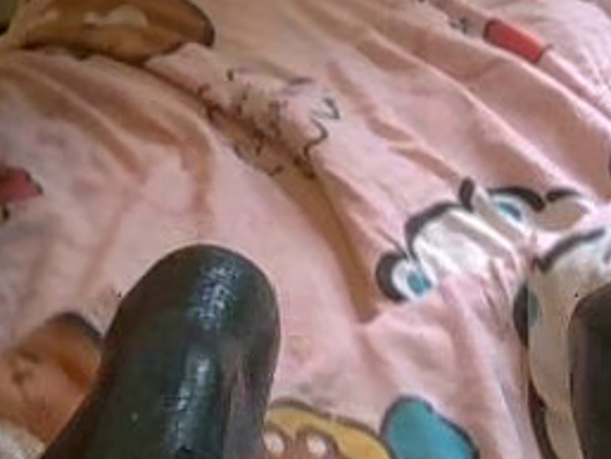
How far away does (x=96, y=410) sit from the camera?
0.074 meters

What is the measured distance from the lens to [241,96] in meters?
0.703

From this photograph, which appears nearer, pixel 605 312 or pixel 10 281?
pixel 605 312

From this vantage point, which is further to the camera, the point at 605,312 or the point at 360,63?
the point at 360,63

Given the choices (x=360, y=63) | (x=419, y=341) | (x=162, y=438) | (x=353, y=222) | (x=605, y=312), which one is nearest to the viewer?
(x=162, y=438)

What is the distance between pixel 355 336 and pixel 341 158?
0.188 m

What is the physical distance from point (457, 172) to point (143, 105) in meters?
0.231

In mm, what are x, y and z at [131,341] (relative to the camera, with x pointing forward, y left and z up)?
(85, 16, -10)

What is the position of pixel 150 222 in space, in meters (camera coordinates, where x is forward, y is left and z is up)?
(0.588, 0.095, 0.004)

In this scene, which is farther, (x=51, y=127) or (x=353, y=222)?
(x=51, y=127)

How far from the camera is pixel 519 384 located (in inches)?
18.24

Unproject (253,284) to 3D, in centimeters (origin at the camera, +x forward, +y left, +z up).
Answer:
(10.0, 0.6, -0.6)

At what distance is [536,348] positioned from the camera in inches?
18.49

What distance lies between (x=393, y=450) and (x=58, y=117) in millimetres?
389

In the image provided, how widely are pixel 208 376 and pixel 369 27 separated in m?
0.779

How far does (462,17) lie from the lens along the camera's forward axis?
0.854 m

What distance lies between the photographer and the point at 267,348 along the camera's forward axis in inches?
3.82

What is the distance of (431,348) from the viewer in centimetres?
47.2

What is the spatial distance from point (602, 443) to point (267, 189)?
1.759ft

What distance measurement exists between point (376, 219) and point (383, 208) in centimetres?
1.4

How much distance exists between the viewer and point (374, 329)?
486 millimetres

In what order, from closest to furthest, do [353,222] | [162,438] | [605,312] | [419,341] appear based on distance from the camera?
[162,438]
[605,312]
[419,341]
[353,222]

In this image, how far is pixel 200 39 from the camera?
794mm
